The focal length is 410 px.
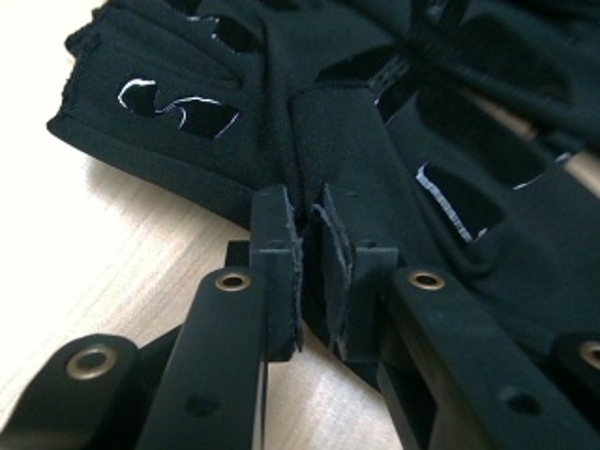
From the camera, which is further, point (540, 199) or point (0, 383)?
point (540, 199)

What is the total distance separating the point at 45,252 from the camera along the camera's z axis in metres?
0.105

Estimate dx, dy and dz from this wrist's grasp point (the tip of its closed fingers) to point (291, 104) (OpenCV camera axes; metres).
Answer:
(-0.006, -0.037, 0.006)

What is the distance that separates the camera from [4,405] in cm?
9.3

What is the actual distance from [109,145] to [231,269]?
51 millimetres

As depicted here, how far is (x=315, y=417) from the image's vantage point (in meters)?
0.109

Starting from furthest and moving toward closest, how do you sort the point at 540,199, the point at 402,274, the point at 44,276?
1. the point at 540,199
2. the point at 44,276
3. the point at 402,274

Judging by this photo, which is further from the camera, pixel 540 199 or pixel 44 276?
pixel 540 199

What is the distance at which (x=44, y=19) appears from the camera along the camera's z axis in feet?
0.414

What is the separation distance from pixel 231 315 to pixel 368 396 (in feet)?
0.216

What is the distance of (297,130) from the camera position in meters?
0.115

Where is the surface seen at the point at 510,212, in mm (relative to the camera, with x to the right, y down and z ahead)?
(60, -4, 120)

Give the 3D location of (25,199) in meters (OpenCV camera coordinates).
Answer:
(-0.076, -0.007, 0.108)

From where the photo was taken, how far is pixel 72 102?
0.103m

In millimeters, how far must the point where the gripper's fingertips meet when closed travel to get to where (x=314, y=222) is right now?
9

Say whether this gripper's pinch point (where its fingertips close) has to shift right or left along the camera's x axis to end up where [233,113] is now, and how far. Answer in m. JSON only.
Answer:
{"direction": "left", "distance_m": 0.022}

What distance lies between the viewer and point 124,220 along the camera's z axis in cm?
11.3

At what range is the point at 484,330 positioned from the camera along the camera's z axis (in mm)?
63

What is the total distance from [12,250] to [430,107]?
12.9 centimetres

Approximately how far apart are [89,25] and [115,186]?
4.6 centimetres

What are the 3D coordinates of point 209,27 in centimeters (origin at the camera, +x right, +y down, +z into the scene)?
(-2.7, -6.0, 12.1)

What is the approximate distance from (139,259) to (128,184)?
0.069 ft

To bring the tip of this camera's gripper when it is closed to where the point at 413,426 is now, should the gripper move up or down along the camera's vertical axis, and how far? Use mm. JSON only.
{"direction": "down", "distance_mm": 31}

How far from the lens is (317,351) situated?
11.1cm

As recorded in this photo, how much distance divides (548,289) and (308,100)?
8.5 centimetres

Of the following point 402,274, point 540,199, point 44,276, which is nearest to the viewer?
point 402,274

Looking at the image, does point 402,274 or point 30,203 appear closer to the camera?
point 402,274
